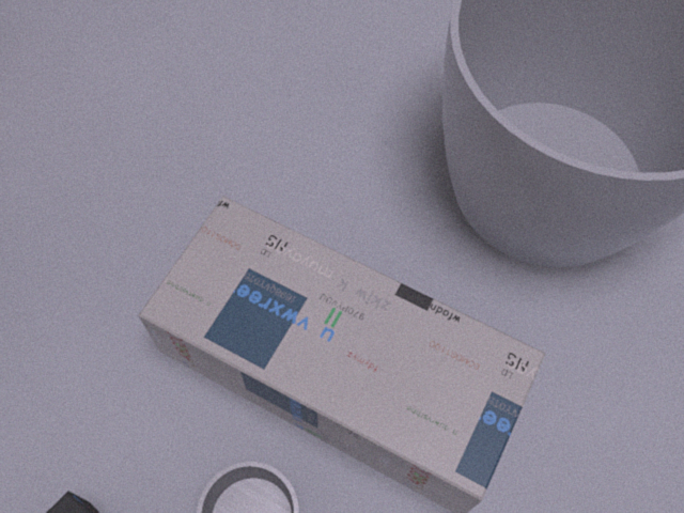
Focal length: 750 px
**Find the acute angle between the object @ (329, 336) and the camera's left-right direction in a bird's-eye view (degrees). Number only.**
28

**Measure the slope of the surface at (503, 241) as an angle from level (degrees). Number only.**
75

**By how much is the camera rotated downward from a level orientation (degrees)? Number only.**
64

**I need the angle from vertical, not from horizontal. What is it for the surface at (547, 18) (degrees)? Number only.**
9

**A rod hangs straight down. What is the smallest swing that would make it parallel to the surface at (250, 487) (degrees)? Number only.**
90

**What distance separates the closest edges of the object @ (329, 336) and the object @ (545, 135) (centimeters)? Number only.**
4

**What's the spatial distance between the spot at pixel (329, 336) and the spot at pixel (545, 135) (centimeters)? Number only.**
16

